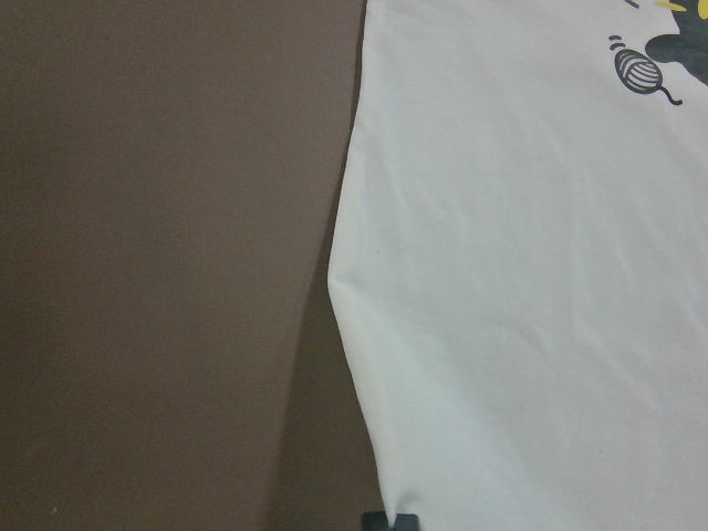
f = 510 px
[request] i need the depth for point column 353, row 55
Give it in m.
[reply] 0.258 metres
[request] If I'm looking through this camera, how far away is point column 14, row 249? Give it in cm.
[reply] 20.7 centimetres
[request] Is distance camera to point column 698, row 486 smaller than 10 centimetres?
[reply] No
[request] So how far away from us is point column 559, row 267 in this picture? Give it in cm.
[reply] 25.1 centimetres
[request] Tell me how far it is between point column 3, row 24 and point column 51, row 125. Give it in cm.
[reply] 5.3 centimetres
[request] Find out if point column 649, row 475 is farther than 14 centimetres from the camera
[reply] Yes
